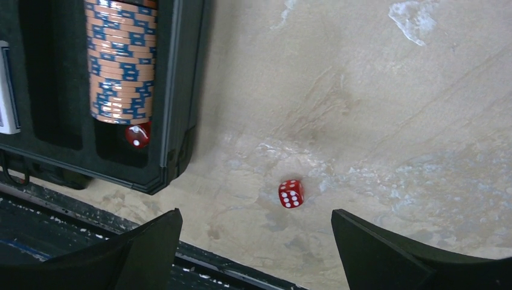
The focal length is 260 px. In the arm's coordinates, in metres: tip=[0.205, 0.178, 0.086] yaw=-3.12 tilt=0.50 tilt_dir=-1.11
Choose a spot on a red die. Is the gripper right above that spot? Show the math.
Red die: pixel (290, 187)
Spot straight below the gripper: (278, 164)
Offset right in the picture: about 0.013 m
Offset up in the picture: about -0.014 m
Picture right, in the arm's axes = (cos(yaw), sin(yaw)) = (cos(-3.12), sin(-3.12)) = (-1.000, -0.022)
Picture up, in the arm's axes = (-sin(yaw), cos(yaw)) = (0.022, -1.000)
Move = offset right * picture right + offset up * picture up = 0.013 * (-1.000, -0.022) + (-0.014) * (0.022, -1.000) = (-0.013, 0.014) m
Goal = tip + move = (0.205, 0.178) + (-0.013, 0.014) = (0.192, 0.192) m
Length of the move = sqrt((-0.013)^2 + 0.014^2) = 0.019 m
Lined up (within 0.02 m)? 0.019 < 0.02, so yes
